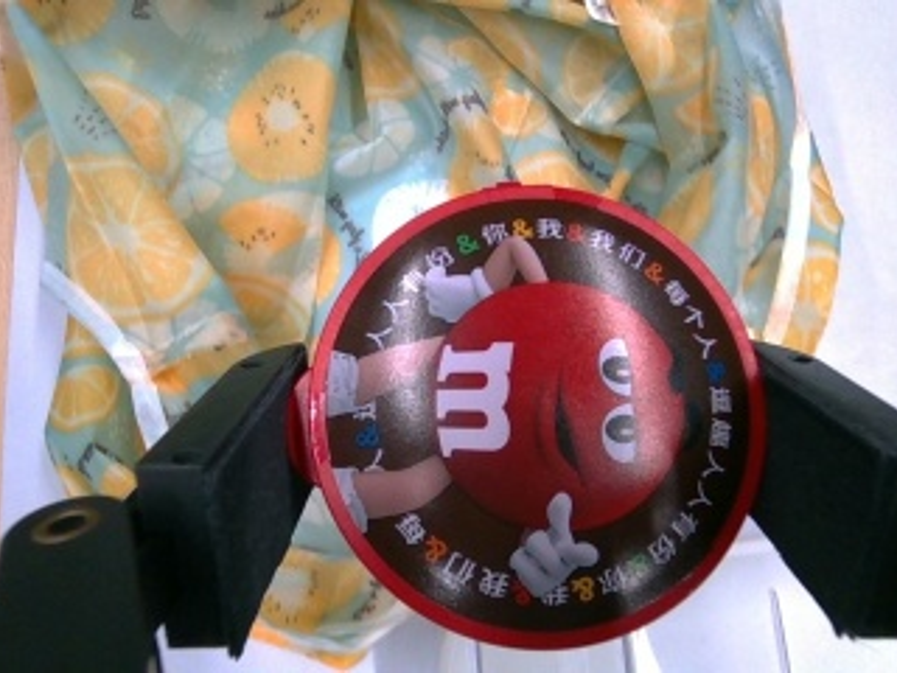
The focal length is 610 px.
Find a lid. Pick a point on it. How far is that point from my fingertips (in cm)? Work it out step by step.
Where the fingertips would meet: at (514, 383), depth ≈ 11.2 cm
Lid: at (536, 416), depth ≈ 8.4 cm
Ahead = object depth − fingertip depth = 8.4 − 11.2 = -2.8 cm
Right of the fingertips ≈ 0.1 cm
Down from the fingertips ≈ 0.3 cm
Distance = √(ahead² + right² + down²) = √((-2.8)² + 0.1² + 0.3²) = 2.8 cm
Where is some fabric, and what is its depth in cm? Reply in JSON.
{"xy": [248, 130], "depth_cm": 21.8}
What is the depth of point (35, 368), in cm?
20.8
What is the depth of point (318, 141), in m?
0.21
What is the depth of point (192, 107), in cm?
21.6
